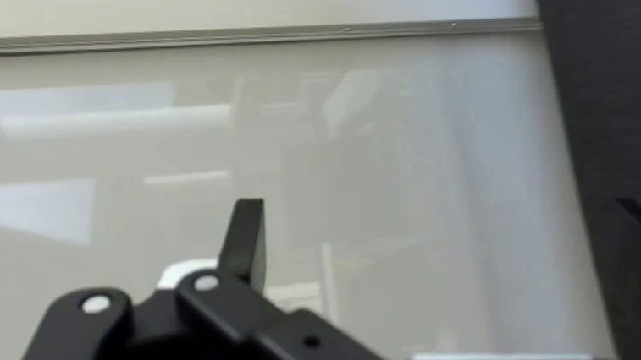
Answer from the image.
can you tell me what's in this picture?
a shiny, pale flat surface with blurry reflections and a metal-looking strip along the top, seen past a black gripper at the bottom and a dark area on the right.

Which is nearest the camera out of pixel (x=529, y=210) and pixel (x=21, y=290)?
pixel (x=21, y=290)

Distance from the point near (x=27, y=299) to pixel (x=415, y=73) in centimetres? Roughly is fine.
64 centimeters

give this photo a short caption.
a black gripper in front of a glossy, pale surface.

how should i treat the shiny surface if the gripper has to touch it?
go gently and avoid dragging the gripper across it, so it doesn't get scratched.

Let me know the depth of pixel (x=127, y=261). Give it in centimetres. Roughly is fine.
82 centimeters

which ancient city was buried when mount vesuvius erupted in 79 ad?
pompeii was buried by that eruption, along with nearby herculaneum.

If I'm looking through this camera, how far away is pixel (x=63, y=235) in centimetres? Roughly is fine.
82 centimeters

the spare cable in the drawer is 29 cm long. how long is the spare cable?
the spare cable is 29 cm long.

